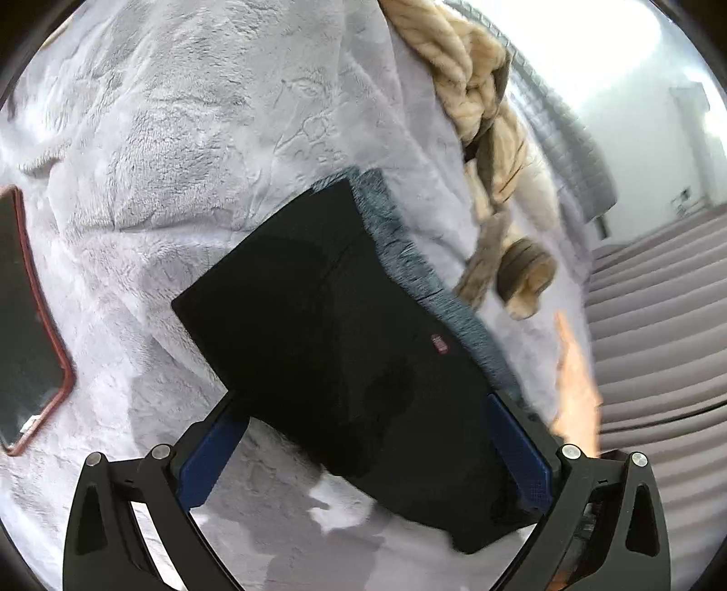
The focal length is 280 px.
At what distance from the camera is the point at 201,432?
0.074 m

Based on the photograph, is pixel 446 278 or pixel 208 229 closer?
pixel 208 229

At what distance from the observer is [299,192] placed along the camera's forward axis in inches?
6.44

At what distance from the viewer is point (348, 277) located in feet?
0.564

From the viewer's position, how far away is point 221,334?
11.8cm

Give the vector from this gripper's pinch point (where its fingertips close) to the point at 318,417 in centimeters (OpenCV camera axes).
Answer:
(-2.4, 2.3, 0.8)

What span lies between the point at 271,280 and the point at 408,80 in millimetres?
260

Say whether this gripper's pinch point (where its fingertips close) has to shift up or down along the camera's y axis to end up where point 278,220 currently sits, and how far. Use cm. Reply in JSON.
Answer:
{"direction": "up", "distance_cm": 8.5}

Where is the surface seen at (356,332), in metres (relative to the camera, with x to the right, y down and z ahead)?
(-0.005, 0.014, 0.165)

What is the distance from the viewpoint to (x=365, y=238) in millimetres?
189

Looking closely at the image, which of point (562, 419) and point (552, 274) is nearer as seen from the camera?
point (552, 274)

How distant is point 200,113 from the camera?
91 mm

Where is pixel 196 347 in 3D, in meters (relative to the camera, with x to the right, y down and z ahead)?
(-0.076, 0.018, 0.110)

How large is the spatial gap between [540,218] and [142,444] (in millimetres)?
951

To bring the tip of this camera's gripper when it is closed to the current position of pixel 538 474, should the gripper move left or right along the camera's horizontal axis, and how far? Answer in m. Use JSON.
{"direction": "right", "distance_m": 0.050}

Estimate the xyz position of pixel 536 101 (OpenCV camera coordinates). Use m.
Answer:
(0.911, -1.095, 0.960)

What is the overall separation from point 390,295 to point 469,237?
5.53 inches

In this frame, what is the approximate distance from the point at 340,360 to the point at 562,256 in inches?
44.07

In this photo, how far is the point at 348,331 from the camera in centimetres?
16.2

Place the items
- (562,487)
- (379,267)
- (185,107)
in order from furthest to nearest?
(379,267) > (185,107) > (562,487)

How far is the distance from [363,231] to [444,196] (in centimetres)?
11.1

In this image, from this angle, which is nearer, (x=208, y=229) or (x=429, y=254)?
(x=208, y=229)

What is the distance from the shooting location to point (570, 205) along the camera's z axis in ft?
3.546

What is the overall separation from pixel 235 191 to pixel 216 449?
0.124m

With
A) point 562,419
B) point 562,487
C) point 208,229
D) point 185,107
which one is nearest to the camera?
point 562,487

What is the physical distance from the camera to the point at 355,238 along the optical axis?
0.182 metres

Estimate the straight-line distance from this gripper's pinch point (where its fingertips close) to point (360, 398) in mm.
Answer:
31
